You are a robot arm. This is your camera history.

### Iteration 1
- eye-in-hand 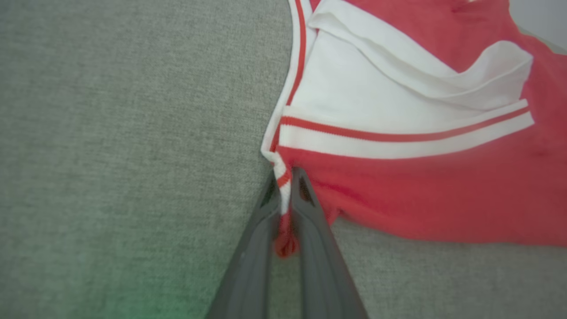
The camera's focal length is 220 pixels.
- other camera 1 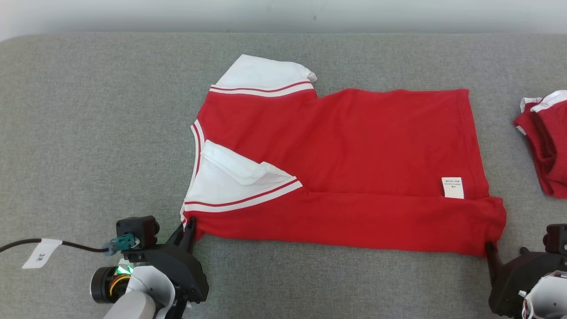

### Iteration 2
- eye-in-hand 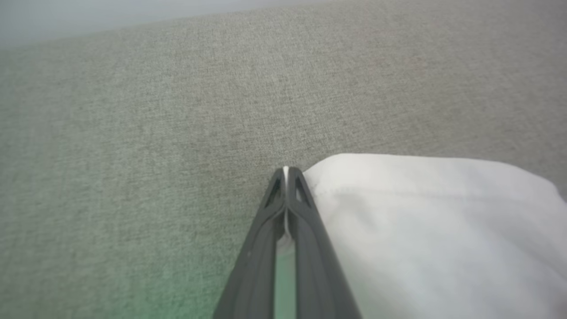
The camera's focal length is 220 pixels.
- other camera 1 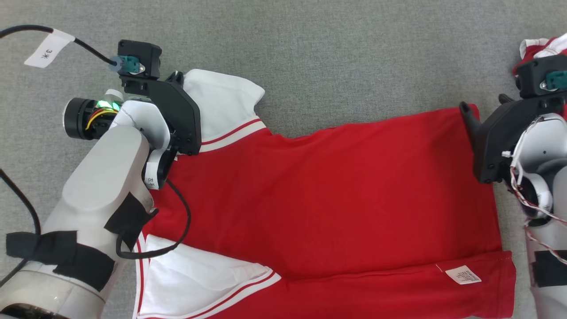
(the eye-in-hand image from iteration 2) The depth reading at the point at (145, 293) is 2.9in.
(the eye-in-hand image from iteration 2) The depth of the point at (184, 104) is 3.9in.
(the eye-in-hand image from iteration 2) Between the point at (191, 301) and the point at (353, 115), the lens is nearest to the point at (191, 301).
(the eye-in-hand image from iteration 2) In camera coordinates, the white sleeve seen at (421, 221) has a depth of 3.5in.
